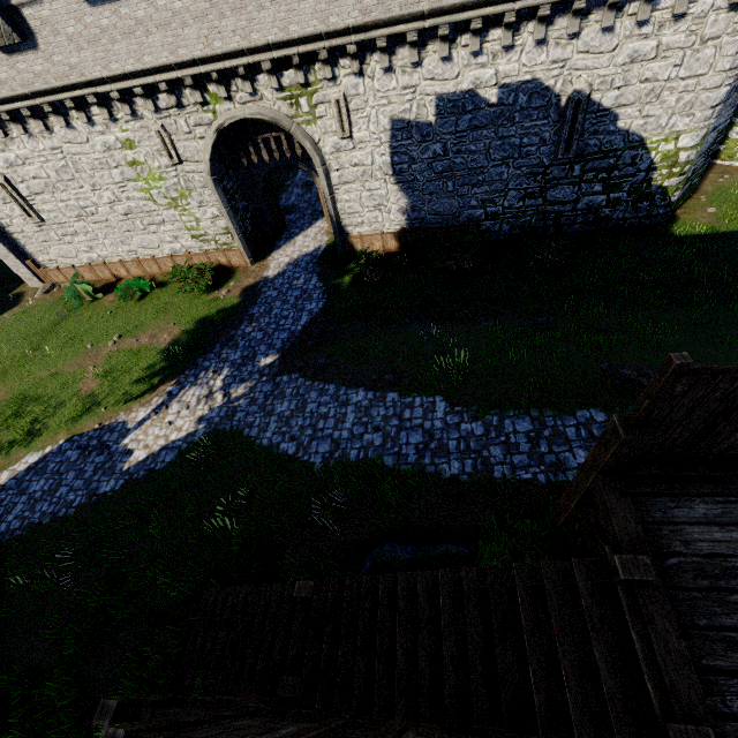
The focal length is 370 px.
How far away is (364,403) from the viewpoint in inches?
461

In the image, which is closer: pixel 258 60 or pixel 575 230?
pixel 258 60

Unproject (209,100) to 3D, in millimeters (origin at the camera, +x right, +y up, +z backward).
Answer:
(-6032, 10126, -13938)

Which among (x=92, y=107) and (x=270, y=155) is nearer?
(x=92, y=107)

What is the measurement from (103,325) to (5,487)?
818 centimetres

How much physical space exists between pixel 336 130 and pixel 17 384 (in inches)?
687

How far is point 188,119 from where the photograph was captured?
14469 millimetres

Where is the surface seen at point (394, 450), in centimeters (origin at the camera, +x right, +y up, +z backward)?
(72, -226, -1025)

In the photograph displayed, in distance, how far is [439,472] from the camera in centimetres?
936

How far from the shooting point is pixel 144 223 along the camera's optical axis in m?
18.2

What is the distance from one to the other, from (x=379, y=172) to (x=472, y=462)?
1250 centimetres

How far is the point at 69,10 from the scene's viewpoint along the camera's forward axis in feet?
38.9

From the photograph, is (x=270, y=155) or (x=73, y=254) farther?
(x=73, y=254)

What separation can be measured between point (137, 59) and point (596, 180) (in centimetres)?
1774

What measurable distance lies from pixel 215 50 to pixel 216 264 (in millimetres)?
9326

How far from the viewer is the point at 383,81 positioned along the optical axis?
13125 mm

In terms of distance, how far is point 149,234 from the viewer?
1866 centimetres

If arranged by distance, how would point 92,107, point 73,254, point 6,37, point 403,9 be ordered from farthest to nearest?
point 73,254 → point 92,107 → point 6,37 → point 403,9

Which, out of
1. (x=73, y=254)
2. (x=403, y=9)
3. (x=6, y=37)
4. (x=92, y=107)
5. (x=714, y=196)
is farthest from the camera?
(x=73, y=254)

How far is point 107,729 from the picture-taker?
2.38m

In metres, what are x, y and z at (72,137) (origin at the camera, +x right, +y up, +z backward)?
(-12.35, 9.61, -15.34)

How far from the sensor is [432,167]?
50.0 ft

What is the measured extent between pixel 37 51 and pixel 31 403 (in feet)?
42.4
